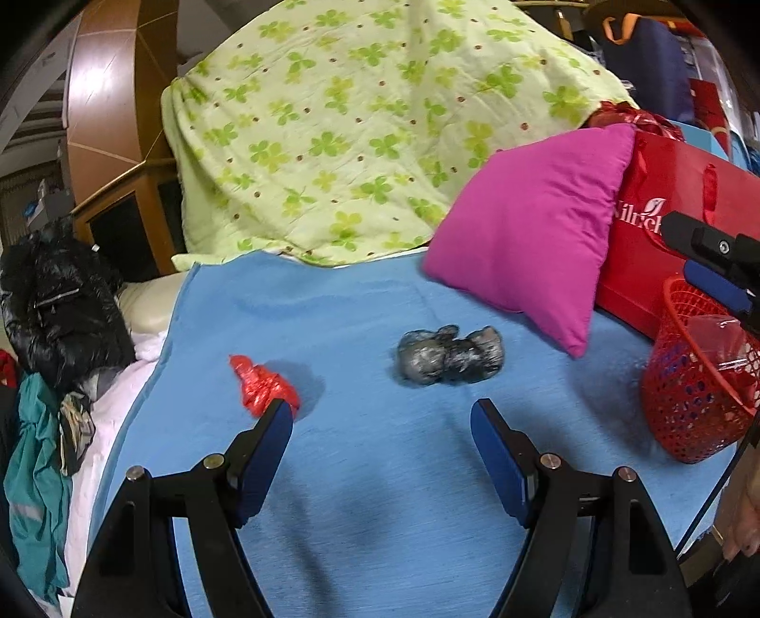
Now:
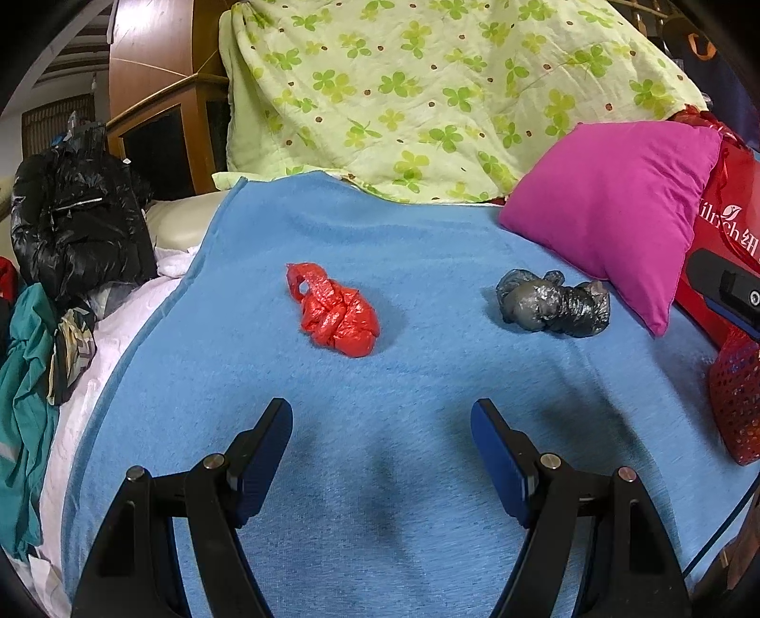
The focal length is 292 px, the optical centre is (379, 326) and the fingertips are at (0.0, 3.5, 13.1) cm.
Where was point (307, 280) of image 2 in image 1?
[239, 370]
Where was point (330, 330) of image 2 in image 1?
[259, 407]
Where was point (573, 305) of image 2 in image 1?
[458, 358]
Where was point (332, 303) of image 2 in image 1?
[259, 386]
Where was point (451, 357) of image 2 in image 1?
[354, 417]
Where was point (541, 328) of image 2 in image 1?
[435, 381]
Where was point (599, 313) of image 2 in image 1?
[488, 359]
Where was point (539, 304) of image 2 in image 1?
[423, 364]
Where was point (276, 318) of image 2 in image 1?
[227, 397]
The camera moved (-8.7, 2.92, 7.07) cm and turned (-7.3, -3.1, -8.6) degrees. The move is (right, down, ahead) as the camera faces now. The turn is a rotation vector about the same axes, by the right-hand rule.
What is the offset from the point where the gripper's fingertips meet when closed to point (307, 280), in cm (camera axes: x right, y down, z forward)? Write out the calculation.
Match in image 1: (239, 370)
Lens distortion: too large to triangulate
Estimated depth: about 25.9 cm
Right of the camera: about -6.6 cm
Down from the camera: about -4.2 cm
Offset = (right, down, depth) - fingertips = (-6.6, -4.2, 25.9) - (0.0, 3.5, 13.1) = (-6.6, -7.7, 12.8) cm
Would the fingertips close on that exact spot? no
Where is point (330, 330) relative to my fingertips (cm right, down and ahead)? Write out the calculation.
Match in image 1: (259, 407)
Lens distortion: too large to triangulate
Estimated depth: about 25.3 cm
Right of the camera = (x - centre x) * depth / focal length = (330 - 379) * 25.3 / 292 = -4.2 cm
Down from the camera = (y - centre y) * depth / focal length = (330 - 326) * 25.3 / 292 = 0.3 cm
Offset = (right, down, depth) - fingertips = (-4.2, 0.3, 25.3) - (0.0, 3.5, 13.1) = (-4.2, -3.2, 12.2) cm
Would the fingertips close on that exact spot? no
